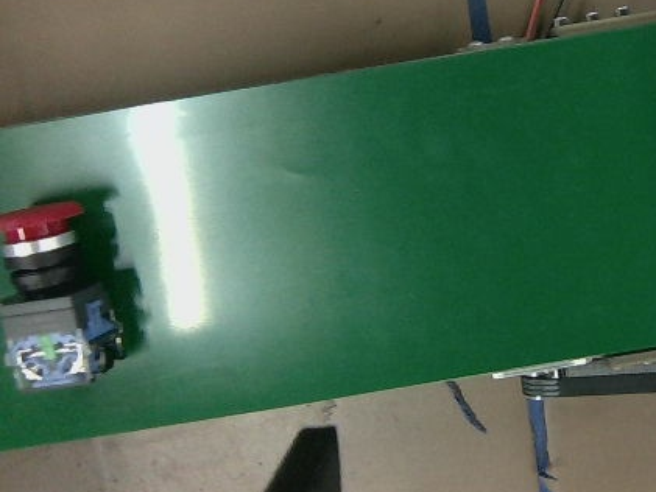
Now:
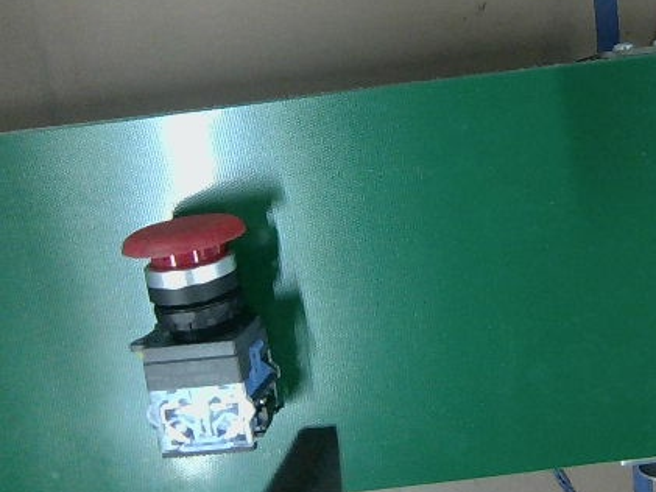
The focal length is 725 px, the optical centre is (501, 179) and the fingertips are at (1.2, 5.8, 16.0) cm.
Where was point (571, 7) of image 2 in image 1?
[450, 19]
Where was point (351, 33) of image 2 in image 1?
[271, 47]
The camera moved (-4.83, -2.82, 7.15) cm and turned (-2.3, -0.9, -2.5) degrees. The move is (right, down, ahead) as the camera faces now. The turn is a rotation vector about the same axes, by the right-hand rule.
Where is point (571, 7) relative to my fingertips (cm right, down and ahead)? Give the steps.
In image 1: (450, 19)
Lens distortion: small
With the camera's turn undone = (450, 19) rotated by (2.3, 0.9, 2.5) degrees = (469, -13)
Disparity in x = 469 − 571 = -102 px
Pixels from centre = 469 − 501 = -32 px
Depth = (focal length × move right − pixels from centre × move ahead) / disparity = (725 × (-4.83) − (-32) × 7.15) / (-102) = (-3501.75 − (-228.8)) / (-102) = -3272.95 / (-102) = 32.1 cm
Right of the camera = (x − centre x) × depth / focal length = (571 − 501) × 32.1 / 725 = 3.1 cm
Down from the camera = (y − centre y) × depth / focal length = (7 − 179) × 32.1 / 725 = -7.6 cm
From the fingertips = (right, down, depth) − fingertips = (3.1, -7.6, 32.1) − (1.2, 5.8, 16.0) = (1.9, -13.4, 16.1) cm
Between the fingers? no
